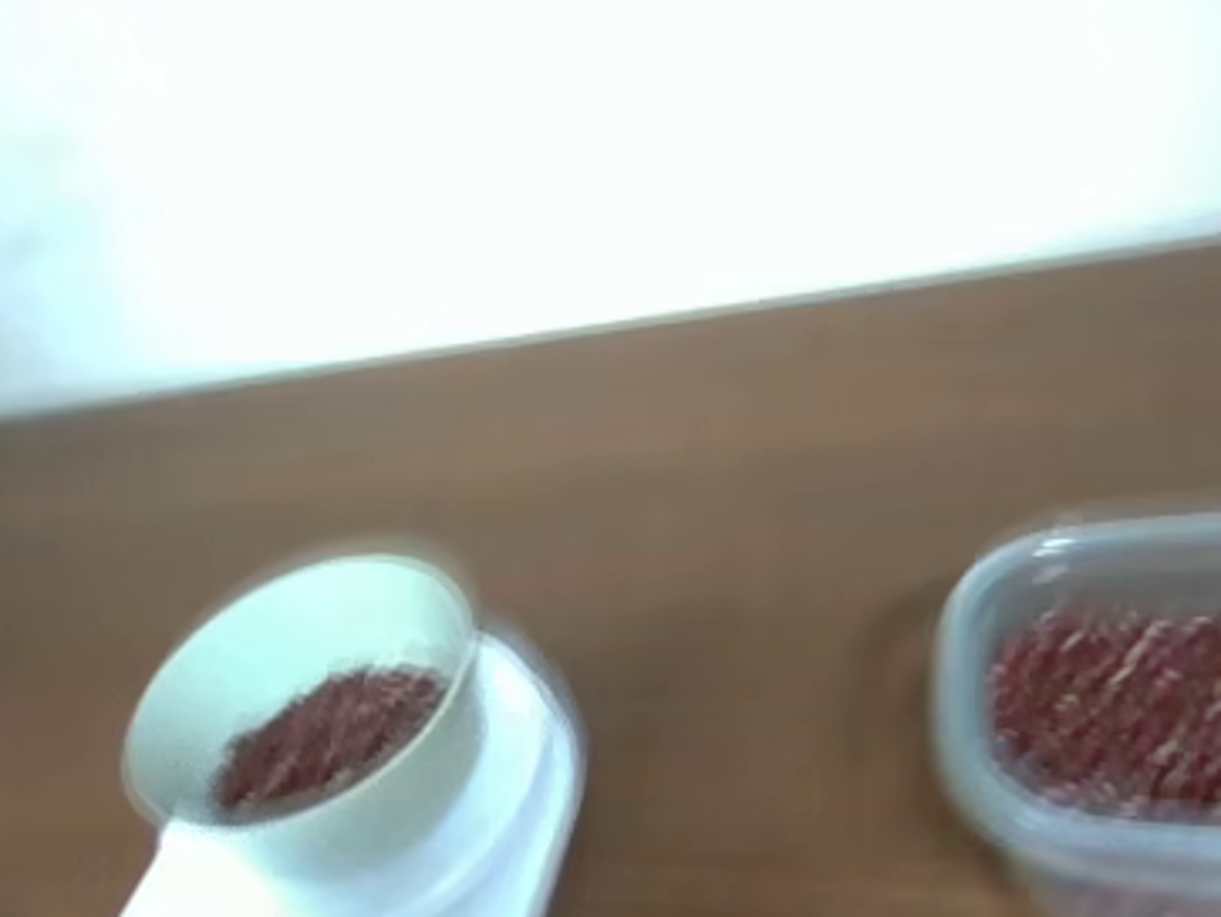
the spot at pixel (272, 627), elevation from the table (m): 0.07
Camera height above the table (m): 0.31
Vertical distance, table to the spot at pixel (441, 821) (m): 0.05
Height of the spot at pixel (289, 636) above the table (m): 0.07
